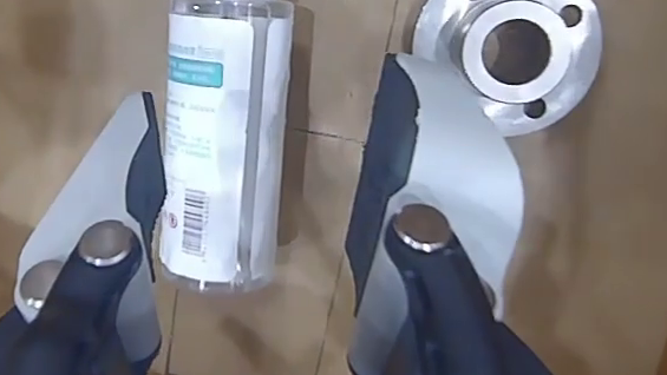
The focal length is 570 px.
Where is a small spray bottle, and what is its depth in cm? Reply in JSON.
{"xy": [228, 30], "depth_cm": 15.2}
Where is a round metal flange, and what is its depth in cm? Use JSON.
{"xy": [511, 21], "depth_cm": 16.9}
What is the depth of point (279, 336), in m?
0.218
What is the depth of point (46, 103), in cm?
22.2
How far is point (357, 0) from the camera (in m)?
0.191
